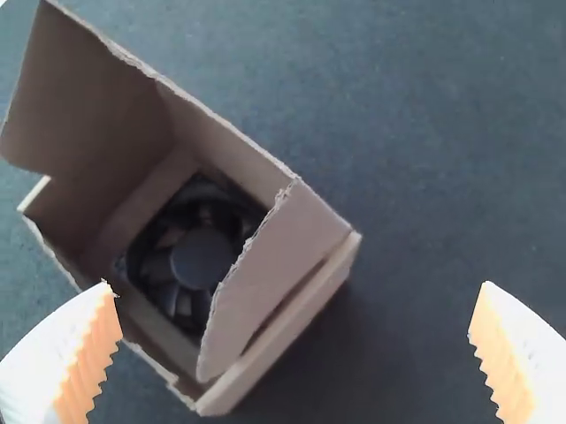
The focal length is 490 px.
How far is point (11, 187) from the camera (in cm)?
37.2
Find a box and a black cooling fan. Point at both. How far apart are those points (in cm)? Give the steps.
Box: at (115, 136), depth ~ 29.7 cm
Black cooling fan: at (178, 261), depth ~ 32.5 cm
Offset in the image plane ~ 9.1 cm
Depth offset = 32.5 - 29.7 = 2.8 cm
Distance = sqrt(offset in the image plane**2 + depth offset**2) = sqrt(9.1**2 + 2.8**2) = 9.5 cm
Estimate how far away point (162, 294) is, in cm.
32.9
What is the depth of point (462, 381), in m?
0.307
